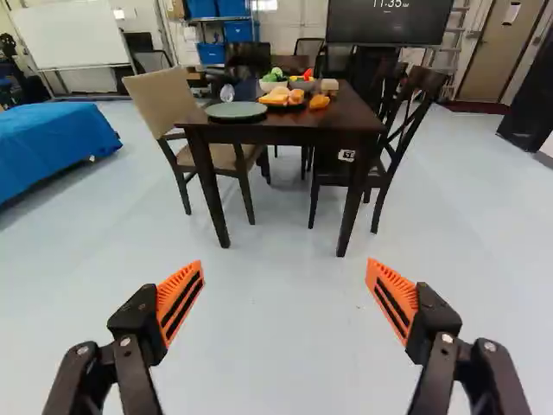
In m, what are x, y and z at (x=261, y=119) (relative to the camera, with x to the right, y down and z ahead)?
(-0.088, -0.366, 0.782)

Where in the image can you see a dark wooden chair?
(402, 139)

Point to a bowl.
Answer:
[271,86]

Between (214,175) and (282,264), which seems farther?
(282,264)

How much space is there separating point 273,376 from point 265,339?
0.127 m

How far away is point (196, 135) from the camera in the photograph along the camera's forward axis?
2.502ft

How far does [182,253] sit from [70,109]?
1791mm

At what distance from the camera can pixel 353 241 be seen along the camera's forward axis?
1.221 meters

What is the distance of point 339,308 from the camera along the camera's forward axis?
3.020ft

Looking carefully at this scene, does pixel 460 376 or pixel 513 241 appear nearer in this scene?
pixel 460 376

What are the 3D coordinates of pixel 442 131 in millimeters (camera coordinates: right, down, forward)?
(2120, -1129, 2728)

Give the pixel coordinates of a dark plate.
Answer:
(293, 106)

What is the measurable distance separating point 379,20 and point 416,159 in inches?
94.67

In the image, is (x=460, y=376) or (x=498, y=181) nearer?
(x=460, y=376)

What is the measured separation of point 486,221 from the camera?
1354 millimetres

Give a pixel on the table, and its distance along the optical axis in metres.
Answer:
(346, 113), 0.846 metres

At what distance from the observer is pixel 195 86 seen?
12.634 feet

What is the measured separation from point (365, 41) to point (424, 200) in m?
3.035

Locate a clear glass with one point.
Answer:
(226, 92)

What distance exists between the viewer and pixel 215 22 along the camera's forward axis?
3.360 metres

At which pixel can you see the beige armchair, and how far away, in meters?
(160, 104), 1.034 meters

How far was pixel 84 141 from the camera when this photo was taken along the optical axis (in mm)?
1842

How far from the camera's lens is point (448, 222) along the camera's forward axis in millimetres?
1345
